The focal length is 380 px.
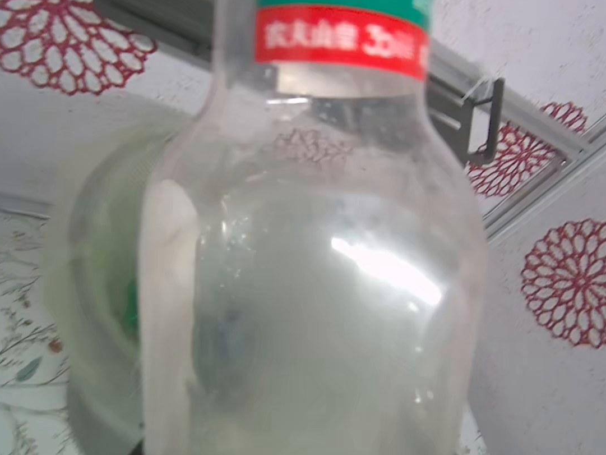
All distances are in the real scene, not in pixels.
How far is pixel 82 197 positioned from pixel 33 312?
29.8cm

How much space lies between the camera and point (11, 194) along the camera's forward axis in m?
0.538

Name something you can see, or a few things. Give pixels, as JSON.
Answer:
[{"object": "clear plastic bottle", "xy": [312, 299]}]

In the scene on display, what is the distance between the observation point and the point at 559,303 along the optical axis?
698mm

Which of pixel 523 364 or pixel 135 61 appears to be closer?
pixel 135 61

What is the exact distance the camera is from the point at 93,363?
204mm

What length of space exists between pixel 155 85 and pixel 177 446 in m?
0.480

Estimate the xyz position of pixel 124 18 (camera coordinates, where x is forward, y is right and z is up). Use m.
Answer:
(0.315, -0.152, 0.166)

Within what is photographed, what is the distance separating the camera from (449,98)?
0.514 metres

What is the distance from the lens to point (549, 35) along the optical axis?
0.517 metres

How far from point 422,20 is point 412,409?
6.6 centimetres

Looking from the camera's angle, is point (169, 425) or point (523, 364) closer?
point (169, 425)

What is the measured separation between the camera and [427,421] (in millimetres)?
76

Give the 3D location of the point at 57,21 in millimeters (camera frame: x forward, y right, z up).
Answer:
(398, -265, 208)

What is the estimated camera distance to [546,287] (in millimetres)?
721

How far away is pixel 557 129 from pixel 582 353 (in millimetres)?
358

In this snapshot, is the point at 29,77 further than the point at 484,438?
No

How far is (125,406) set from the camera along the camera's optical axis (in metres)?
0.200
